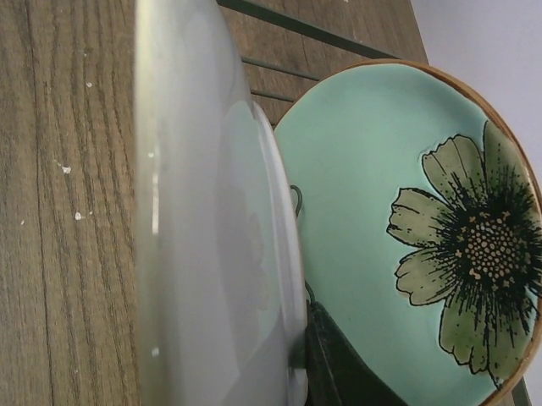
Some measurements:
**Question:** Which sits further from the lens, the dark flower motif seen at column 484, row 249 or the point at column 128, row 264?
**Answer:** point at column 128, row 264

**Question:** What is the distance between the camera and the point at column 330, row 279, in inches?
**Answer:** 7.8

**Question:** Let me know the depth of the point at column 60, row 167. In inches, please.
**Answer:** 8.7

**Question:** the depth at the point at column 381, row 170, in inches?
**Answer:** 7.0

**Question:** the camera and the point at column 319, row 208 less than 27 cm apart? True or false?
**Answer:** true

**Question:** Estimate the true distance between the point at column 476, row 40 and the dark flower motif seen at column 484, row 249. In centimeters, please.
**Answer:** 46.0

